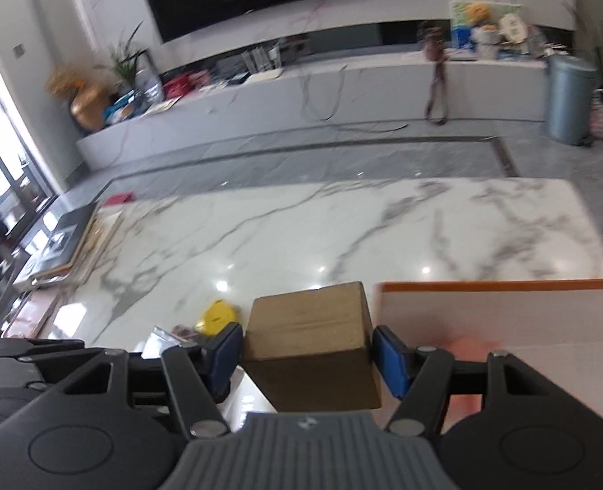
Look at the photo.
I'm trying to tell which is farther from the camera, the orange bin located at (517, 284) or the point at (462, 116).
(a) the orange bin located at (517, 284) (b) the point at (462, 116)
b
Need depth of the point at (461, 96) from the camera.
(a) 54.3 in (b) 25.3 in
a
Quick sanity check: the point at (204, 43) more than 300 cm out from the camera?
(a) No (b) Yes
a
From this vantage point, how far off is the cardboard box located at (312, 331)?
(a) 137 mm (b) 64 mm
a
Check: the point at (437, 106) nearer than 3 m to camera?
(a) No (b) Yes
b
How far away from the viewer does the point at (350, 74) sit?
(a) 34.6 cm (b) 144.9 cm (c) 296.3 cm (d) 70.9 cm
b
